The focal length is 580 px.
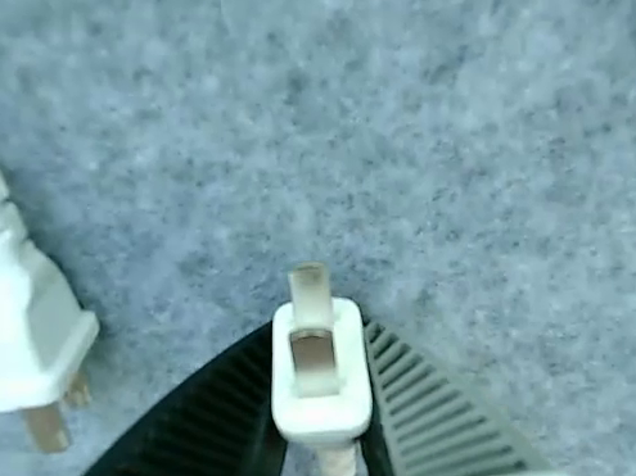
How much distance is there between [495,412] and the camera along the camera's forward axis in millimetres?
91

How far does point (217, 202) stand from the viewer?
0.10 metres

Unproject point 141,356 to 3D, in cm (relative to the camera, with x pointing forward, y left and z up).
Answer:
(12.1, 3.6, -2.4)

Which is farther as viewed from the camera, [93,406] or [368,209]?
[93,406]

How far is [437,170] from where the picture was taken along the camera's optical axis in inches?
3.89

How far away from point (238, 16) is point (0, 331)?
62 millimetres

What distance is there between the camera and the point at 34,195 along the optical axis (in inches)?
3.97

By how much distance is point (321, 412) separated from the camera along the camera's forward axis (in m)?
0.10

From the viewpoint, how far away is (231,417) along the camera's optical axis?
0.10m

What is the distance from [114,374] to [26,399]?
1.05 inches

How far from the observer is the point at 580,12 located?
0.09 m

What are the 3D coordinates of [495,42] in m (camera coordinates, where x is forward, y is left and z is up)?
(0.088, -0.027, 0.030)

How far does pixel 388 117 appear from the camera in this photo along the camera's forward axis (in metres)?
0.09

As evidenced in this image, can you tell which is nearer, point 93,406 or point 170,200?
point 170,200

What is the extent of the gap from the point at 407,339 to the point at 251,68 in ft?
0.20

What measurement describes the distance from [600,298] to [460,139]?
47mm

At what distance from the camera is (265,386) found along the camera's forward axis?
0.340ft

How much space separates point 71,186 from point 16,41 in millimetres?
24

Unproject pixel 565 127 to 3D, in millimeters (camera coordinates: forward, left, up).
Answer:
(95, -41, 18)

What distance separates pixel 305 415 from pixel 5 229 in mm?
56
